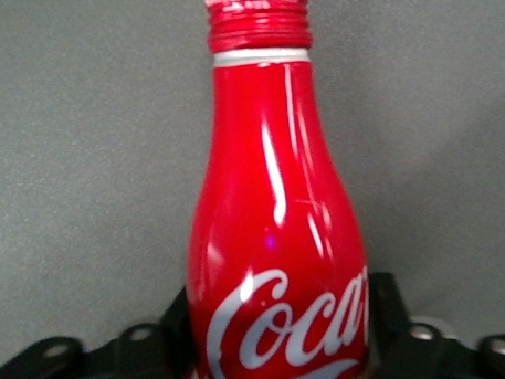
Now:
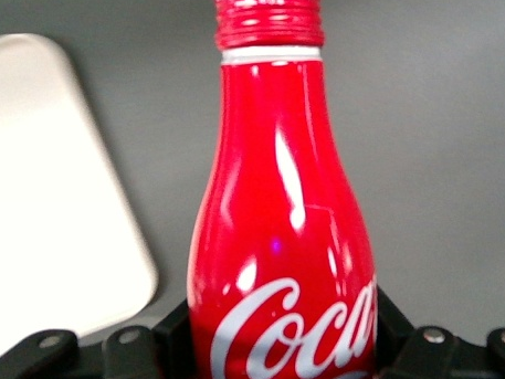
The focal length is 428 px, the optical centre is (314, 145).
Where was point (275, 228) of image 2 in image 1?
moved
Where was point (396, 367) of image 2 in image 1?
on the gripper
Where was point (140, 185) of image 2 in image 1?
out of view
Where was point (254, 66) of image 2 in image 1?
moved
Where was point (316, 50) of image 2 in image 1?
moved
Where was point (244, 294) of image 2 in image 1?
moved
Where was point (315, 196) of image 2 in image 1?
moved
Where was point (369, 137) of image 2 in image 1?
out of view
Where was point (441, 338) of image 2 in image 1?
on the gripper
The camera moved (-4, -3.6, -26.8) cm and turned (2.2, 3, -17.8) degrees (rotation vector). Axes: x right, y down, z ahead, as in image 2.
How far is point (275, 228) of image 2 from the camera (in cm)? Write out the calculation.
In image 1: it moved, so can't triangulate
Depth by eye ≈ 9.8 cm
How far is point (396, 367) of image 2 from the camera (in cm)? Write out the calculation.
In image 1: it moves with the camera, so can't triangulate
Depth by eye ≈ 8.8 cm
